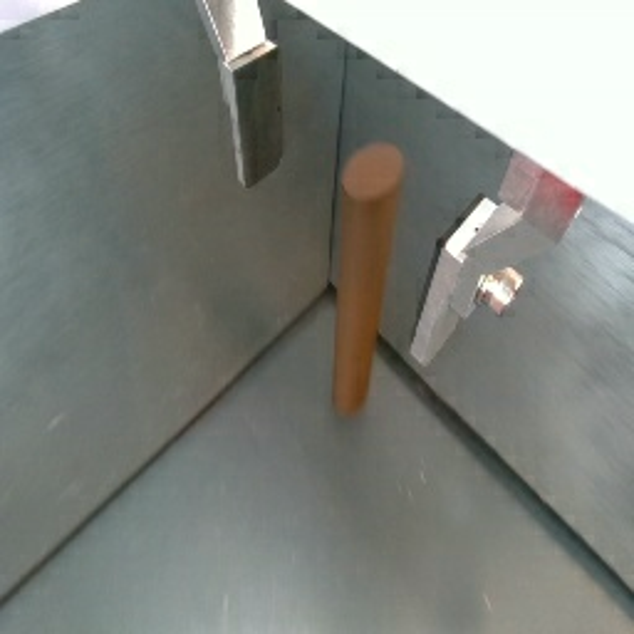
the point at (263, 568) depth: 0.239 metres.
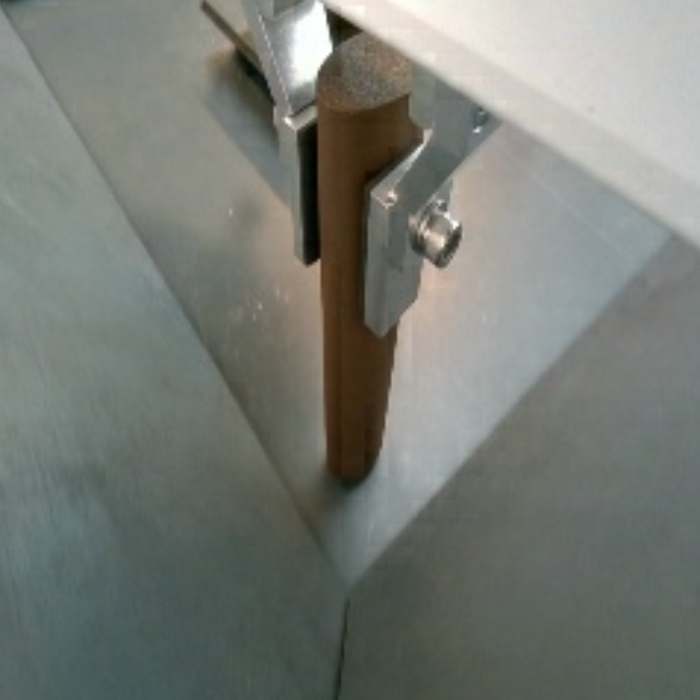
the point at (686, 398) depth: 0.187 metres.
